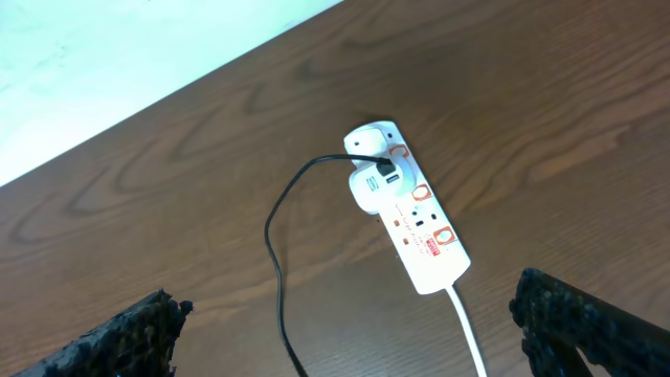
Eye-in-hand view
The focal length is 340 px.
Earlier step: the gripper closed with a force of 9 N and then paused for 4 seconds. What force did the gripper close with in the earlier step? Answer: The gripper closed with a force of 9 N.
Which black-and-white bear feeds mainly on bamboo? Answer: The giant panda
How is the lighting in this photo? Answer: The scene is brightly and fairly evenly lit, with the pale area at the upper left the brightest part.
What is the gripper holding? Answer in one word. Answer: Nothing
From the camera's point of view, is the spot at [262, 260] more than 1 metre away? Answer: No.
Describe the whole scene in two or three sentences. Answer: A white power strip lies on a dark brown wood-grain surface, with white plugs in it and a black cable running from one of them. A white cord leaves the strip's lower end, and a pale surface fills the upper left corner. Two dark, textured gripper fingers reach in from the lower left and lower right.
